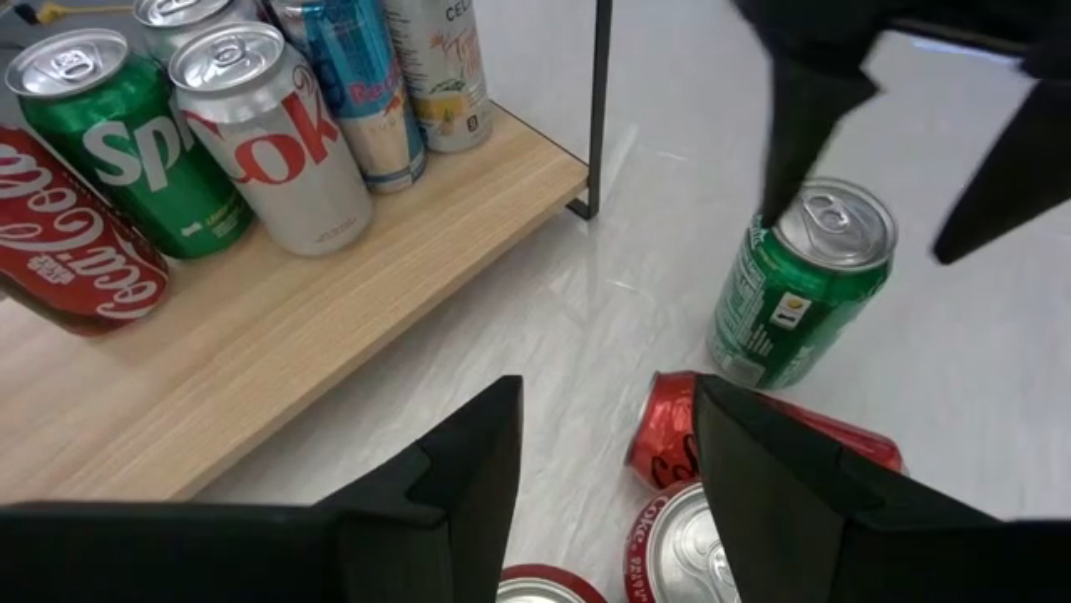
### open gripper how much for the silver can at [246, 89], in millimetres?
61 mm

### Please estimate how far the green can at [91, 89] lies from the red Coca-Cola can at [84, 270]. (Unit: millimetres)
91 mm

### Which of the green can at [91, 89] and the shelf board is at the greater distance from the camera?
The shelf board

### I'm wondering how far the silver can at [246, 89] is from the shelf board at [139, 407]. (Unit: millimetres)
182 mm

